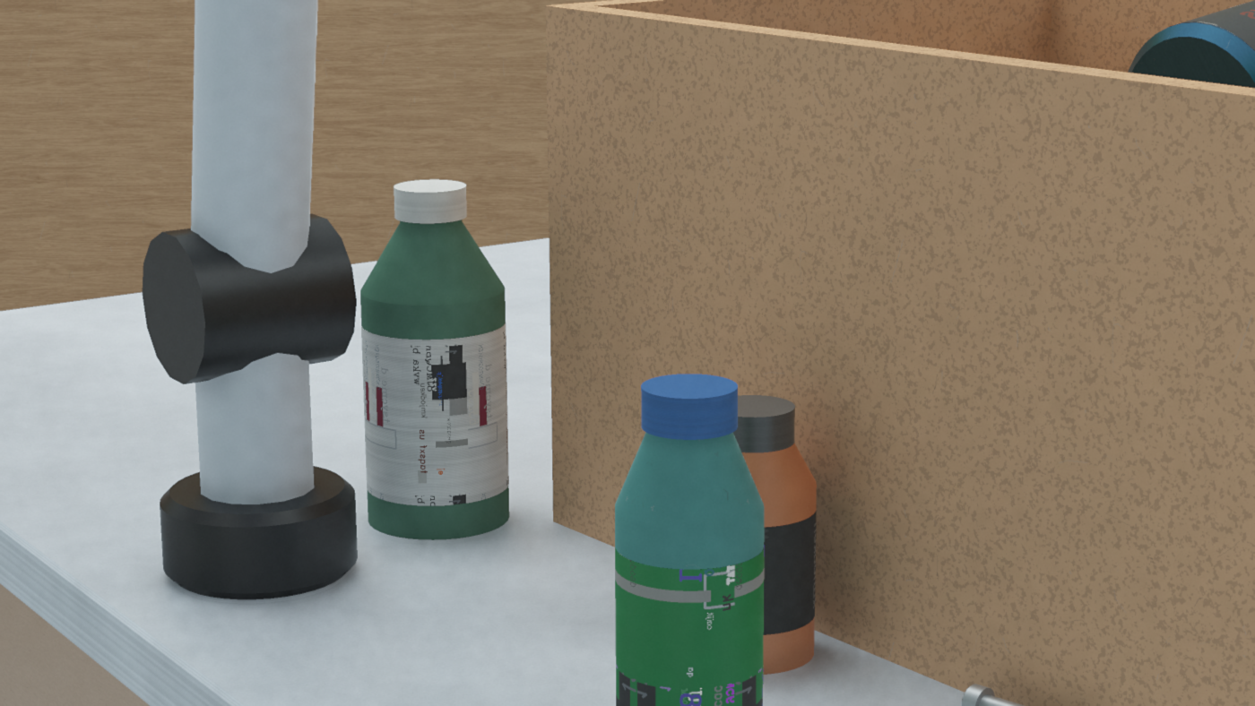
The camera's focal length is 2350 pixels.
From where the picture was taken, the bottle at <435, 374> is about 38.0 in away.
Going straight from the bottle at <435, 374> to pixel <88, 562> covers 6.3 in.
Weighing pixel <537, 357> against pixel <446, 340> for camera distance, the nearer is pixel <446, 340>.
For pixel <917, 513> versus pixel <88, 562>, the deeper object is pixel <88, 562>.
